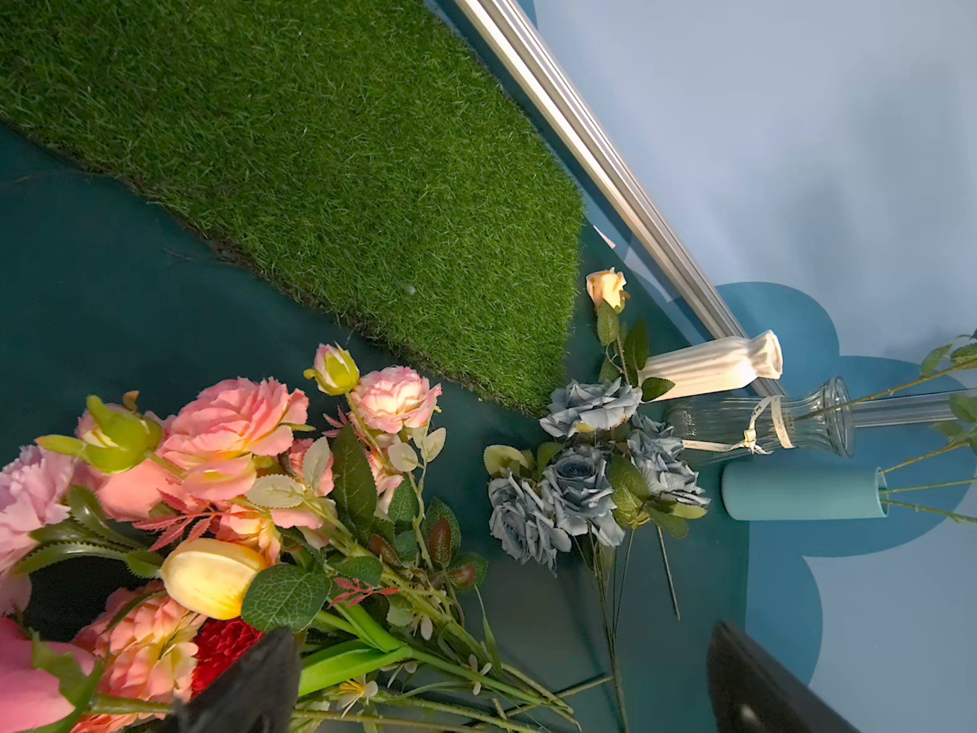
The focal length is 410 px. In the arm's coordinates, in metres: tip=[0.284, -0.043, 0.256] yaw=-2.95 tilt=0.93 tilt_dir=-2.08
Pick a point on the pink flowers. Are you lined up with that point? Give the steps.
Pink flowers: pixel (228, 432)
Where the gripper would land if it went straight down: (291, 541)
Offset right in the image ≈ -0.040 m
Offset up in the image ≈ 0.053 m
Image right, in the arm's axes = (cos(yaw), sin(yaw)) = (cos(-2.95), sin(-2.95)) = (-0.982, -0.190)
Image up, in the arm's axes = (-sin(yaw), cos(yaw)) = (0.190, -0.982)
Move = offset right × image right + offset up × image up = -0.040 × (-0.982, -0.190) + 0.053 × (0.190, -0.982) = (0.049, -0.044) m
Goal = tip + move = (0.284, -0.043) + (0.049, -0.044) = (0.333, -0.087) m
Length of the move = √(0.049² + (-0.044)²) = 0.066 m
Lined up (within 0.02 m)? 0.066 ≥ 0.02, so no
